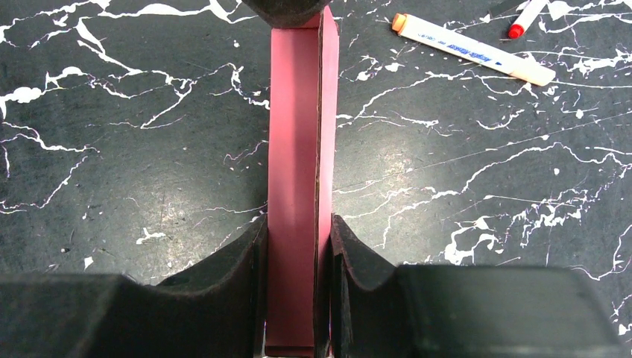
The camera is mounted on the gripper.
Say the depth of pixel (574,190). 24.0 cm
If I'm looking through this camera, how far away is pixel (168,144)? 18.7 cm
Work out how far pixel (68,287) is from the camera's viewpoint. 3.3 cm
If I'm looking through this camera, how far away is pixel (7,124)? 17.2 cm
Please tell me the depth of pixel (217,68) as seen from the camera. 19.3 cm
